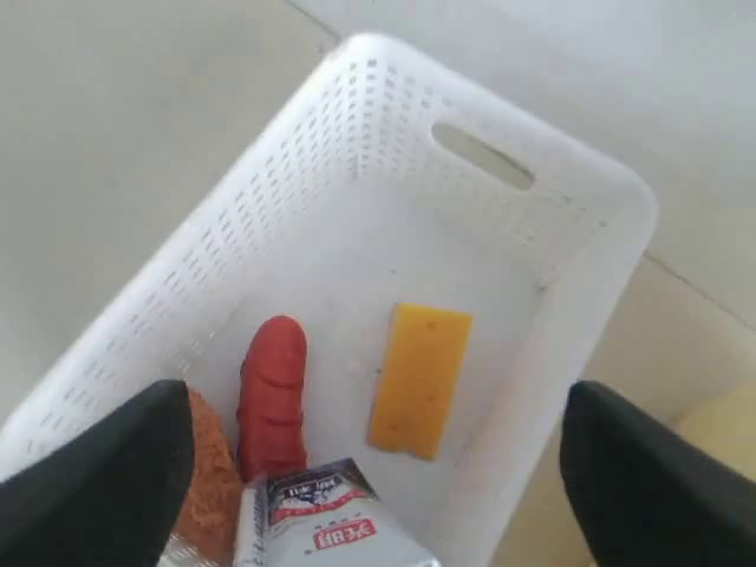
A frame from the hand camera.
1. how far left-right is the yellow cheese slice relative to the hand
Right: 19mm
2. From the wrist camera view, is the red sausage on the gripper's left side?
Yes
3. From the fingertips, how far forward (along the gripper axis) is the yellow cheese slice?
Around 116mm
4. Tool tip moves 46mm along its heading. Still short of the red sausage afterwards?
Yes
